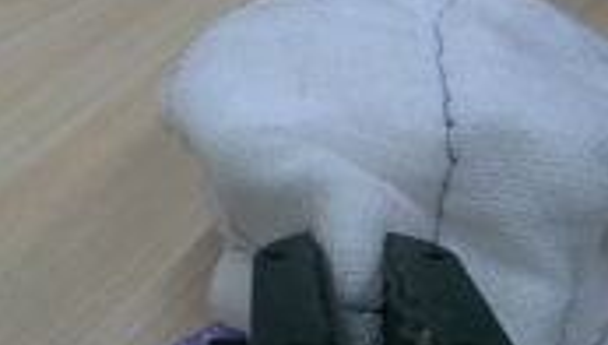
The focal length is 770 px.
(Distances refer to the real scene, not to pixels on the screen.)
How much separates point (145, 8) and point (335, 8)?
103 mm

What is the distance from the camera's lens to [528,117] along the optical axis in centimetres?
11.4

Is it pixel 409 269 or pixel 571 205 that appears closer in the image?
pixel 409 269

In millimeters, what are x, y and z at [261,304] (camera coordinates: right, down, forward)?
(-5, 15, 86)

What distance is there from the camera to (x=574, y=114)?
123 millimetres

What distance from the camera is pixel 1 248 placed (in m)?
0.168

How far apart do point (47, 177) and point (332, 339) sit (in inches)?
4.74

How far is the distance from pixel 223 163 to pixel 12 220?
79 mm

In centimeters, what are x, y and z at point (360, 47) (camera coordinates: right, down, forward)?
(0.9, -2.0, 13.0)

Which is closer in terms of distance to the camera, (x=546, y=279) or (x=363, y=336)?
(x=363, y=336)

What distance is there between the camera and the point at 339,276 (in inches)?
4.03

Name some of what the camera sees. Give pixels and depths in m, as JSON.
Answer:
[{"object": "cloth", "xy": [493, 153], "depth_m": 0.112}]

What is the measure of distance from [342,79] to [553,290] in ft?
0.154

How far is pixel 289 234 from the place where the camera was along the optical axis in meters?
0.117

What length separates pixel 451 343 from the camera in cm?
7.7

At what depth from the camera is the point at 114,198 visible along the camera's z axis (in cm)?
18.0

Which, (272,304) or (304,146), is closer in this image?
(272,304)

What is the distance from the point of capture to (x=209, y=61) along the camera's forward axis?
0.439 ft
